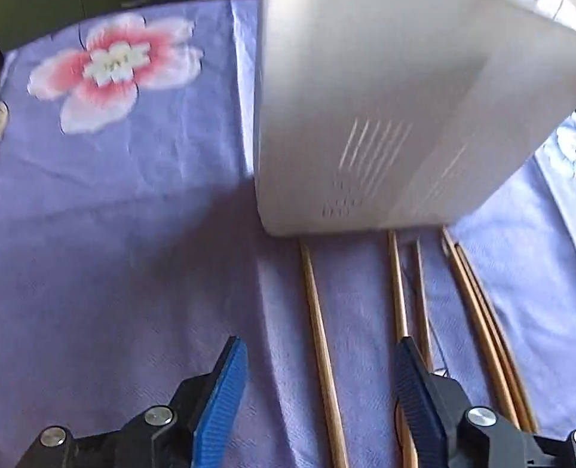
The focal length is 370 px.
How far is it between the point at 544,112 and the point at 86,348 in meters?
0.246

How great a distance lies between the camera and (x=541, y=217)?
24.0 centimetres

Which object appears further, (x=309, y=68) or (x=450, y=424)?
(x=309, y=68)

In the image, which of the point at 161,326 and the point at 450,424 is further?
the point at 161,326

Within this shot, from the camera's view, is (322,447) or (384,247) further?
(384,247)

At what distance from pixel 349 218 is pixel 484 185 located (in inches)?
3.02

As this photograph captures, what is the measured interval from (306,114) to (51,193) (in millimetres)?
186

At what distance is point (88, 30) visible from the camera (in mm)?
298

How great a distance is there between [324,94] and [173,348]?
13.8 cm

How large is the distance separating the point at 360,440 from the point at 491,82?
170mm

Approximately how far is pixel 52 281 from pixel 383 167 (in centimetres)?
18.9

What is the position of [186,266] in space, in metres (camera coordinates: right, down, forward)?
(-0.056, 0.017, 0.194)

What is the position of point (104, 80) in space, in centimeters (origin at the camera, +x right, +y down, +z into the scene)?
(-15.4, -12.9, 26.1)

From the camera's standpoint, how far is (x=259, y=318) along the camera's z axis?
185 millimetres

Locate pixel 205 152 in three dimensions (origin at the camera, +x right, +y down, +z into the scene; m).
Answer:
(-0.054, -0.053, 0.232)

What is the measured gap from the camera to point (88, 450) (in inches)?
2.65

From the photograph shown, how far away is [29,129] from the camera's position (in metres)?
0.232

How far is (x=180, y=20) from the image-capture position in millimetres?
307

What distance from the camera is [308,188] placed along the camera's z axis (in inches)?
6.40

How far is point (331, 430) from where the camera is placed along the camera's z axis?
0.522 ft

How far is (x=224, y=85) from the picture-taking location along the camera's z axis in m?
0.263

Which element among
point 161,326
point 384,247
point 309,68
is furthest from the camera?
point 384,247

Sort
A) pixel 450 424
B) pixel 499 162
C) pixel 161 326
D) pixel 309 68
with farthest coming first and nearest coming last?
pixel 161 326 → pixel 499 162 → pixel 309 68 → pixel 450 424
